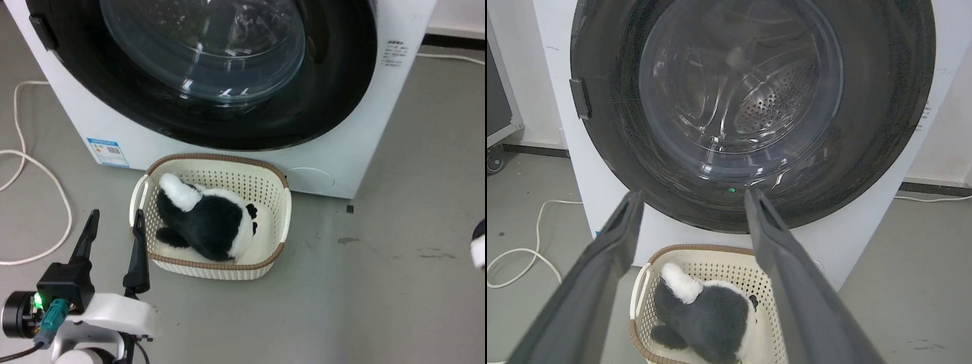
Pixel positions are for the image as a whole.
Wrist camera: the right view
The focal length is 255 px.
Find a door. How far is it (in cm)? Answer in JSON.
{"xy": [881, 105], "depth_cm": 32.4}
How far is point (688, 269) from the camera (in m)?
0.575
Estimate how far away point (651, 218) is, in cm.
55.0
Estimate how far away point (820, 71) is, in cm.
36.7
